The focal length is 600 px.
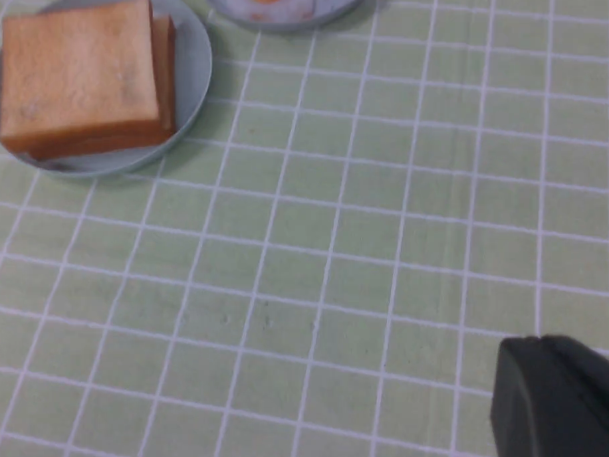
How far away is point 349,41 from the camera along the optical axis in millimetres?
515

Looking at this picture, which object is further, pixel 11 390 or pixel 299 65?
pixel 299 65

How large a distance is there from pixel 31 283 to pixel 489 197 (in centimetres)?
33.9

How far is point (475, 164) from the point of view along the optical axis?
1.500 ft

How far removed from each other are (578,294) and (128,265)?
0.31 m

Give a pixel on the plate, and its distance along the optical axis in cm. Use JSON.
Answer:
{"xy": [190, 58], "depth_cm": 51.2}

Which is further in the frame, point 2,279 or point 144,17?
point 144,17

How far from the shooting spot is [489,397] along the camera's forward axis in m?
0.38

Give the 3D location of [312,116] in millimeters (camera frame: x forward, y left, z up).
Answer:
(486, -6, 90)

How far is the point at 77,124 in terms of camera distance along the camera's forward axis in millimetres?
443

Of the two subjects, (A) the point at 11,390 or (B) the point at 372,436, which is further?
(A) the point at 11,390

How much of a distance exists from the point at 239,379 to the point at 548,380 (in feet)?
1.08

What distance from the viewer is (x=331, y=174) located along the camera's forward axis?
0.46m

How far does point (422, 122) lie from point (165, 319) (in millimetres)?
246

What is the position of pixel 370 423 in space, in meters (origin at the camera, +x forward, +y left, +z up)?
(0.382, -0.041, -0.123)

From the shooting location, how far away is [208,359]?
407mm

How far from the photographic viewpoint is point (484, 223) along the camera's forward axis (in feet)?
1.43

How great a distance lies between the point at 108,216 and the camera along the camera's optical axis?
0.46 m
